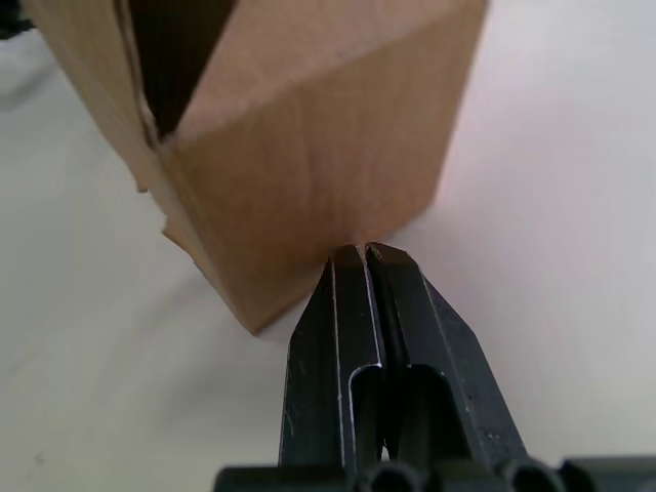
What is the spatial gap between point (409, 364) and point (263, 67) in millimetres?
48

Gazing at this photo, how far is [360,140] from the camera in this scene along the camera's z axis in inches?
2.87

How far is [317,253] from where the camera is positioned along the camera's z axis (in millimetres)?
93

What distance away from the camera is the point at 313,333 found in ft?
0.209

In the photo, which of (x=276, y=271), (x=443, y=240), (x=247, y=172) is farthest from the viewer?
(x=443, y=240)

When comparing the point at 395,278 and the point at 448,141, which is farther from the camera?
the point at 448,141

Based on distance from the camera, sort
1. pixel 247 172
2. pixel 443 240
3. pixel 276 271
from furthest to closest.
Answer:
pixel 443 240, pixel 276 271, pixel 247 172

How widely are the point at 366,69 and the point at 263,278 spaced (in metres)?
0.045

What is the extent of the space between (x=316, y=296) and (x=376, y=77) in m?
0.038

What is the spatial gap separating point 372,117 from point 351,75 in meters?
0.011

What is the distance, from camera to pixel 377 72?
64 mm

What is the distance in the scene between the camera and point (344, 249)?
85mm

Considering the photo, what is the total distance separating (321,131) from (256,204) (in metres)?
0.016

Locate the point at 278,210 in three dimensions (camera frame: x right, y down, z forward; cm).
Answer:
(-0.9, -0.6, 7.1)

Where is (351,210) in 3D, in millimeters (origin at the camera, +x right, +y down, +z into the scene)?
(5, -7, 89)

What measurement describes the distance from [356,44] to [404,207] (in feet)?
0.183

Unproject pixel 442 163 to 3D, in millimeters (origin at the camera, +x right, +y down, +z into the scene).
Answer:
(30, -21, 106)

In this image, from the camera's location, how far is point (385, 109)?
2.82 inches

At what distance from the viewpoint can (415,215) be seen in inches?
4.73

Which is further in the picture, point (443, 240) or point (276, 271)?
point (443, 240)

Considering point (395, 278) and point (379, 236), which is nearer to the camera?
point (395, 278)

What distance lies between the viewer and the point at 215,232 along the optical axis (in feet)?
0.214

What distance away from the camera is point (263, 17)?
6.1 cm
